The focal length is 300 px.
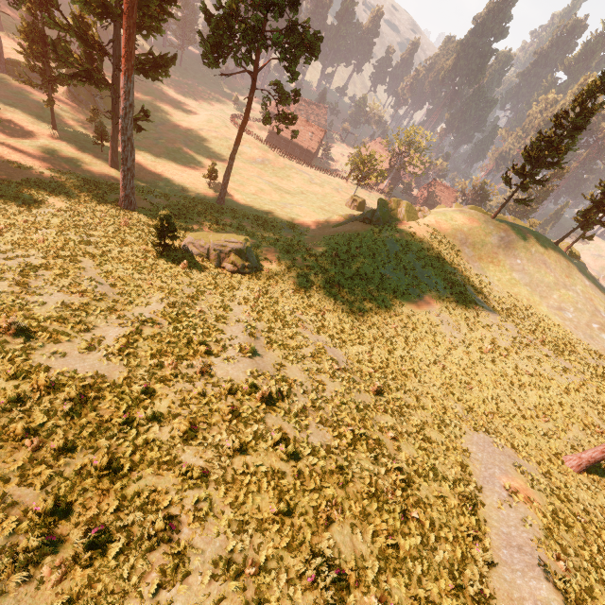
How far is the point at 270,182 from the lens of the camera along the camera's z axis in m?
53.8

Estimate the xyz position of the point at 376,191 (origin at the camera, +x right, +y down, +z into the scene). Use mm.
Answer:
(18874, -28250, 76938)

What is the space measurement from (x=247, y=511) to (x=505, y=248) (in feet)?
132

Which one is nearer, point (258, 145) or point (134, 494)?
point (134, 494)

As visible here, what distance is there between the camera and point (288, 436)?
1050 centimetres

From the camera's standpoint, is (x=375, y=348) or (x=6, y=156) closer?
(x=375, y=348)

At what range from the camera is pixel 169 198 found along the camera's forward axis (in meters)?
34.3

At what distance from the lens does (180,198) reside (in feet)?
116

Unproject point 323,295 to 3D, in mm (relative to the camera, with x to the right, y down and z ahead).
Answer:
(1789, -596, 25438)

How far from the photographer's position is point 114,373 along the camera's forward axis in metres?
10.7

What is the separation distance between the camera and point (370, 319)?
2403 cm

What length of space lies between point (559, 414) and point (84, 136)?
5684 cm

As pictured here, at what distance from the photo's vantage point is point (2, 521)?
621cm

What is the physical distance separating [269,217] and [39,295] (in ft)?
93.8

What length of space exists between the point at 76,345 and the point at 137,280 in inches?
296

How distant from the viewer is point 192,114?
6356 cm

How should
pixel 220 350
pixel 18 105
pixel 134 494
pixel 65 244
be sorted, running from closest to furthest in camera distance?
pixel 134 494, pixel 220 350, pixel 65 244, pixel 18 105

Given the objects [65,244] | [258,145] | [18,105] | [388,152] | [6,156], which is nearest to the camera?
[65,244]

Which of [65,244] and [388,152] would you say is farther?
[388,152]

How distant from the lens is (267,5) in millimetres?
23953

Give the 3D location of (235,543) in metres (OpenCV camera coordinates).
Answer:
(-1.55, 5.59, 7.03)

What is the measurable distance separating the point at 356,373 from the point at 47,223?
2423cm

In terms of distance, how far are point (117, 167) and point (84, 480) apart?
128 feet
